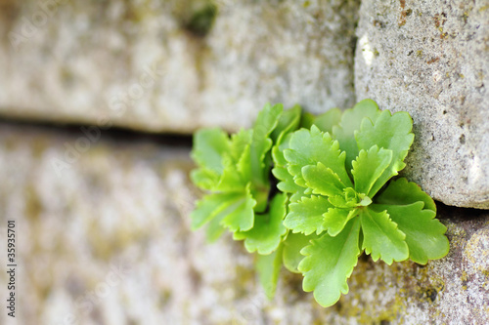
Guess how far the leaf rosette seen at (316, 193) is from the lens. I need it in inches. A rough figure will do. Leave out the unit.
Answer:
8
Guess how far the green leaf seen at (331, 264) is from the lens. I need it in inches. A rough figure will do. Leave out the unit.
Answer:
8
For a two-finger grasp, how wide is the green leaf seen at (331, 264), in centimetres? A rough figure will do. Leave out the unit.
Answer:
2
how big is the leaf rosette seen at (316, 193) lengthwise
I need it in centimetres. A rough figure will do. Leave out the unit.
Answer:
9
